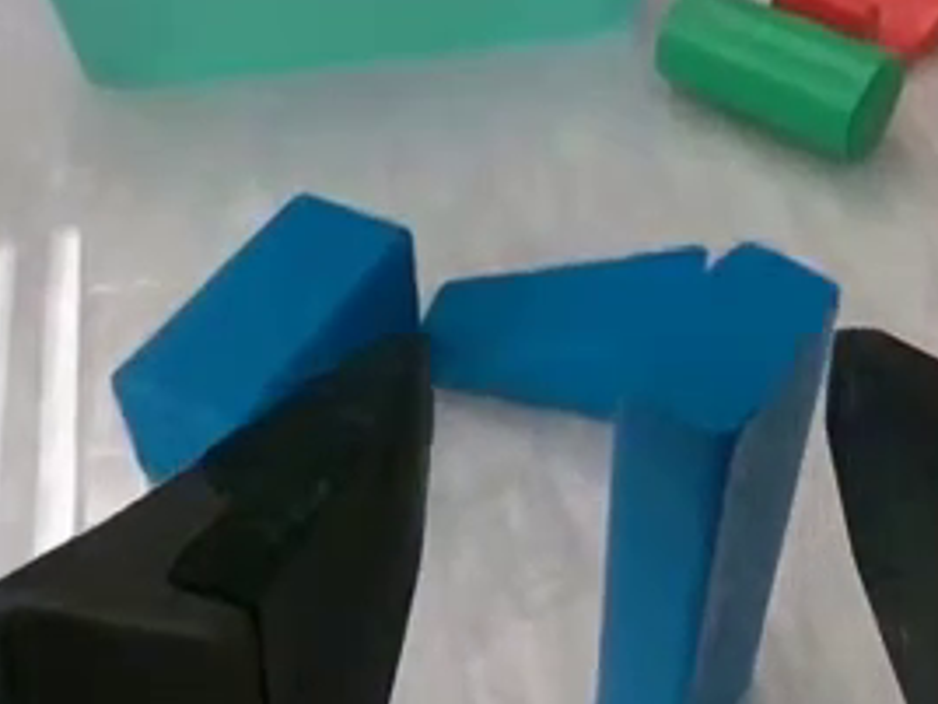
If the photo is revealed on screen with an upward wipe, which of the blue block located at <313, 295> or the green bar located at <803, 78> shows up first? Answer: the blue block
If I want to set a napkin beside the blue block located at <313, 295> on the side facing the green bar, which side of the blue block located at <313, 295> is that in the image, right or left? Answer: right
From the camera's view, the space between the blue block located at <313, 295> and the green bar lies on which side of the blue block located at <313, 295>, right or left? Answer: right
